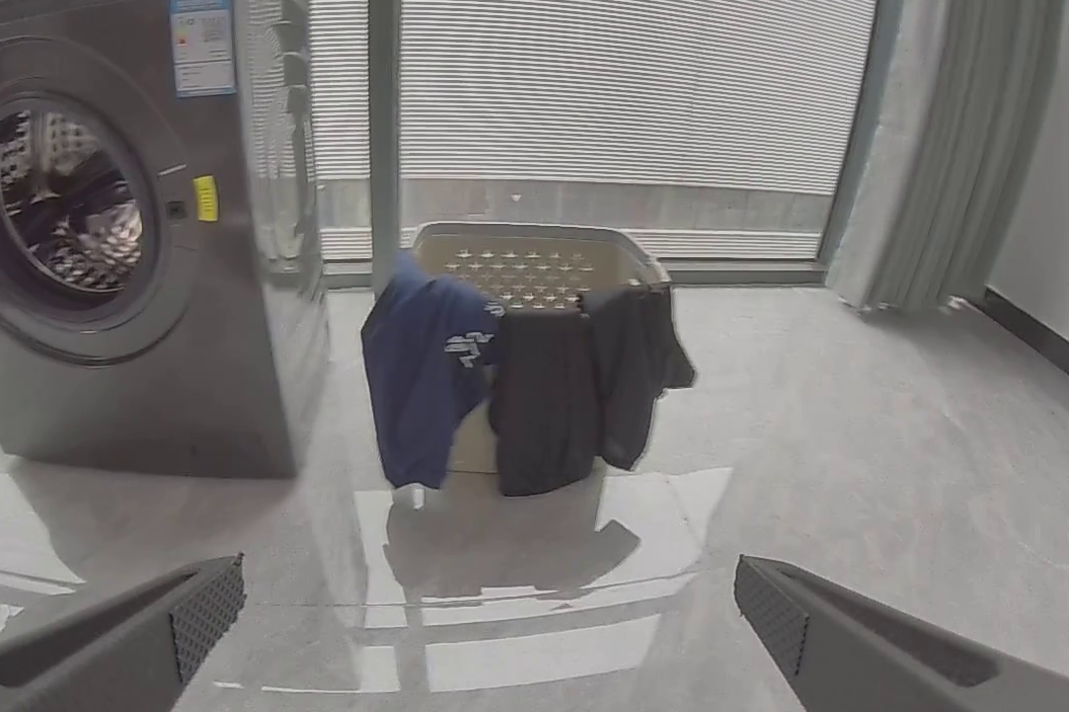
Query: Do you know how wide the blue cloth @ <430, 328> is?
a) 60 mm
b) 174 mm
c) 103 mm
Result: b) 174 mm
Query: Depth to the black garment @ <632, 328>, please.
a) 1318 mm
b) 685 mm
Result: b) 685 mm
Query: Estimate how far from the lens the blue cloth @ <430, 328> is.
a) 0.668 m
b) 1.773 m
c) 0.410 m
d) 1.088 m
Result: a) 0.668 m
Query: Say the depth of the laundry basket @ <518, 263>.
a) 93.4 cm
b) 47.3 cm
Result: a) 93.4 cm
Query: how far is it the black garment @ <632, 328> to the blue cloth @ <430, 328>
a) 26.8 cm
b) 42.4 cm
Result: a) 26.8 cm
